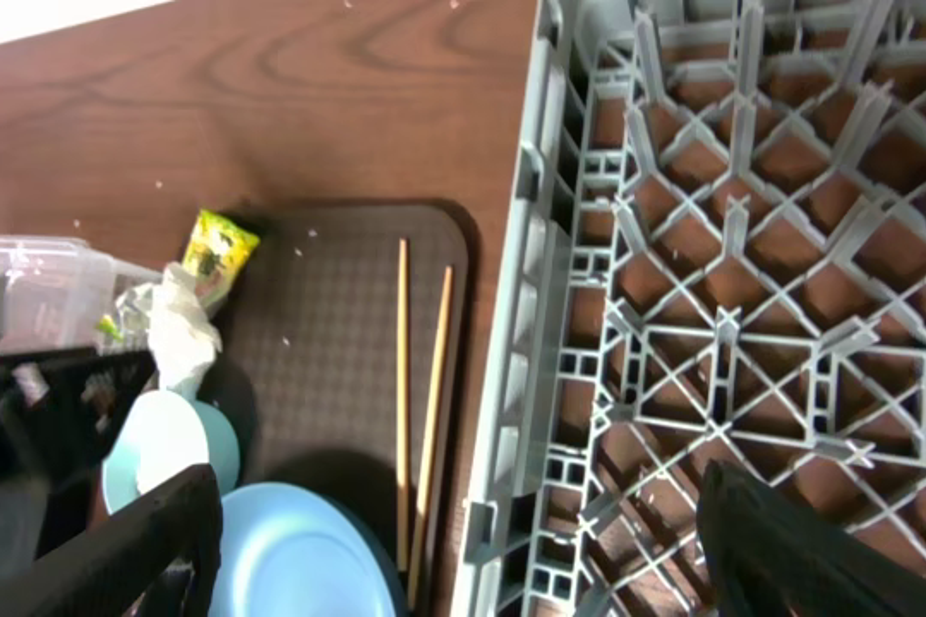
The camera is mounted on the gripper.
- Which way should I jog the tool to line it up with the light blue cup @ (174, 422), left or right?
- left
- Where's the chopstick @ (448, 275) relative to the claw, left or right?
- left
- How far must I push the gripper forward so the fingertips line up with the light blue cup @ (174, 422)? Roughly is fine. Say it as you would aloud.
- thirty centimetres
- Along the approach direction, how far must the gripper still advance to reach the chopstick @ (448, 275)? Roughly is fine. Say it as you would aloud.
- thirty-one centimetres
